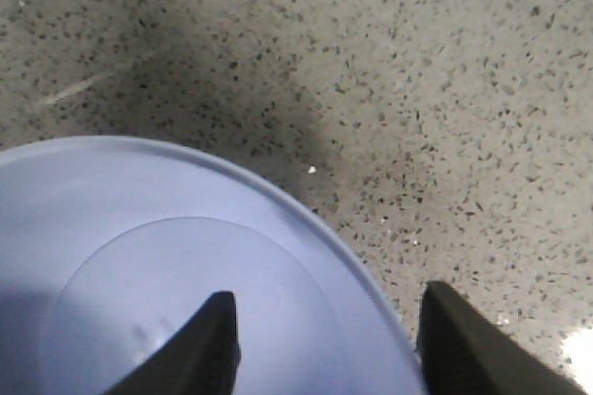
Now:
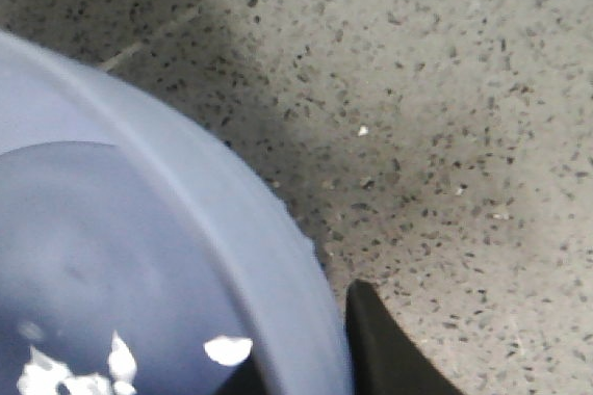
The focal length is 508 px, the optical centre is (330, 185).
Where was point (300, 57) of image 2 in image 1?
[266, 110]
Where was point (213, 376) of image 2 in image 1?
hidden
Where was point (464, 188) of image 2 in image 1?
[385, 219]
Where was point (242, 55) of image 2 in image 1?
[222, 105]
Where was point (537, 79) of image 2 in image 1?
[440, 142]
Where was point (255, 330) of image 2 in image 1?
moved
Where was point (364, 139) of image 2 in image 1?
[312, 176]
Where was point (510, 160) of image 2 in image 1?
[419, 200]
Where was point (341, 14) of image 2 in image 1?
[301, 80]
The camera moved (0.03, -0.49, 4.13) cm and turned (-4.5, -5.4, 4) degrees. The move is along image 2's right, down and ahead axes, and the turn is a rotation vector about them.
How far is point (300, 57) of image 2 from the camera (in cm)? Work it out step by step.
In image 1: (266, 110)
Lens distortion: small
Corrected for the turn = (266, 110) rotated by (4.5, 5.4, -4) degrees = (307, 72)
Shift in y = 72 - 57 = 15 px
Pixels from centre = 72 - 185 = -113 px
Depth = (focal length * move down - pixels from centre * move ahead) / shift = (508 * (-0.49) - (-113) * 4.13) / 15 = (-248.92 - (-466.69)) / 15 = 217.77 / 15 = 14.5 cm
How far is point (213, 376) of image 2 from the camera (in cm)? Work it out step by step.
In image 1: hidden, so can't triangulate
Depth by eye: about 15.2 cm
